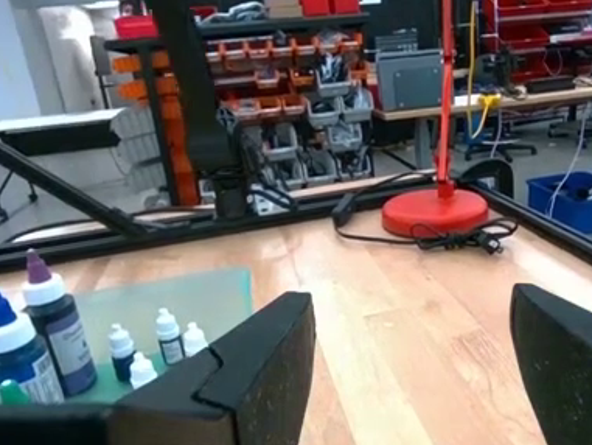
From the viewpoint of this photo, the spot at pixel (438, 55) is 218.0 cm away.
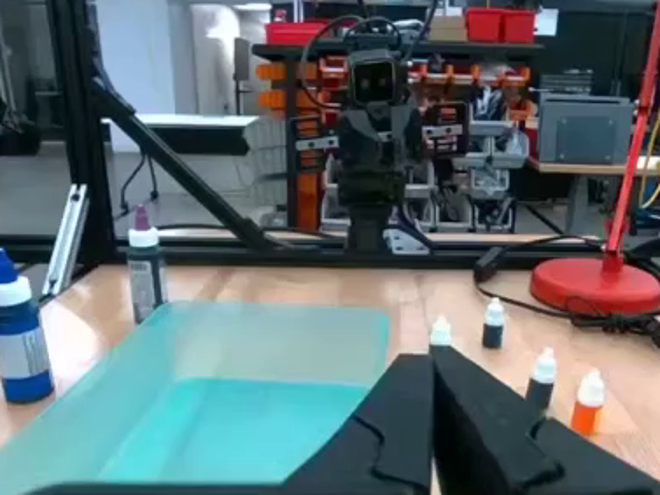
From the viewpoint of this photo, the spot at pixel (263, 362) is 47.1 cm away.
